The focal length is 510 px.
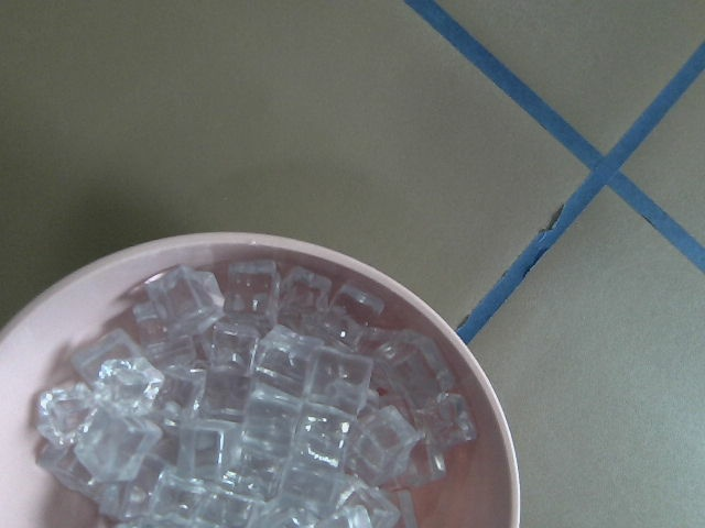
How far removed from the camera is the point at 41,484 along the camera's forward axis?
0.714ft

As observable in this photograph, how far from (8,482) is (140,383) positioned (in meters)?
0.066

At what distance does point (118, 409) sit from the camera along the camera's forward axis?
20.5 cm

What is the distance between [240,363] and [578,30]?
24.0 cm

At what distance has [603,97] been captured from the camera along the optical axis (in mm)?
271

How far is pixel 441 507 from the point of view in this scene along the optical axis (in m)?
0.231

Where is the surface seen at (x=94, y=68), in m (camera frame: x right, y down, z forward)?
(-0.130, -0.097, 0.255)

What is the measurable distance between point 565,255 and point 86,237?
25.4cm

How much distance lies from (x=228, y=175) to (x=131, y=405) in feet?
0.396

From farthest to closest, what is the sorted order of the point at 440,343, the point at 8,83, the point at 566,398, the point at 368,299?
the point at 566,398
the point at 8,83
the point at 368,299
the point at 440,343

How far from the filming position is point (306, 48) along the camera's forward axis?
26.0 centimetres

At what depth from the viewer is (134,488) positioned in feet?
0.705

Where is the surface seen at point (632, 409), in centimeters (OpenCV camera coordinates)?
(15.9, 8.4, 29.0)

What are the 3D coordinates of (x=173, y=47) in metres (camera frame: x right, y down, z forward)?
(-0.091, -0.108, 0.256)

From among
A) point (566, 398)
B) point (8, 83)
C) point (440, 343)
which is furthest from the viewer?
point (566, 398)

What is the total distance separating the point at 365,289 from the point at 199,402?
0.085 meters

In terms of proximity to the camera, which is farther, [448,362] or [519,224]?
[519,224]

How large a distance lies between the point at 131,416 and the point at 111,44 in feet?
0.594

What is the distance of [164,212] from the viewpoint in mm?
264

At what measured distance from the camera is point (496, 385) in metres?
0.284

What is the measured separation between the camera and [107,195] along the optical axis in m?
0.261

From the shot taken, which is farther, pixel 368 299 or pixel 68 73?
pixel 68 73

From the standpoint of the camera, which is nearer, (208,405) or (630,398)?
(208,405)
